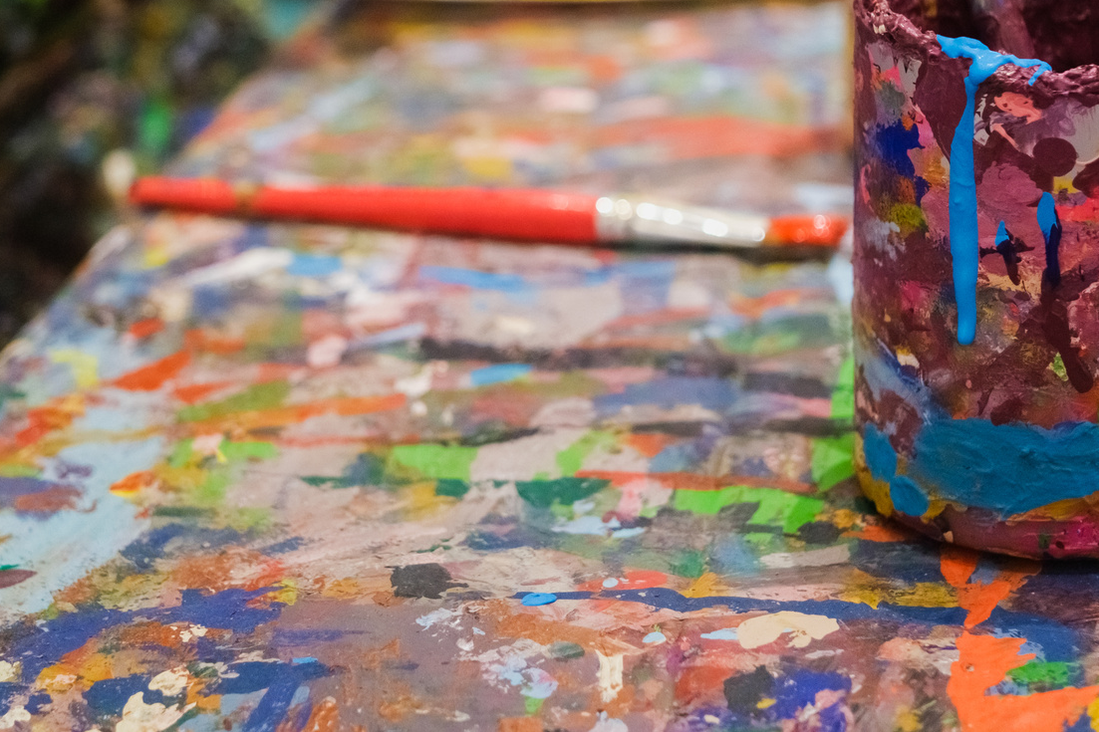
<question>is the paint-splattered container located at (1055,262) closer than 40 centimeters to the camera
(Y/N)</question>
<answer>N</answer>
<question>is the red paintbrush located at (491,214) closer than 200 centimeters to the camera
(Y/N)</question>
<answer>Y</answer>
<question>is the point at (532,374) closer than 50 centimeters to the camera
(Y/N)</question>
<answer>N</answer>
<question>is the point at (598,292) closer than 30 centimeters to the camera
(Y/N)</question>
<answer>N</answer>
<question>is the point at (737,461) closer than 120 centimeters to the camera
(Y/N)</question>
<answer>Y</answer>
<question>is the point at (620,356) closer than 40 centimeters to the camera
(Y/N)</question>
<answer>N</answer>
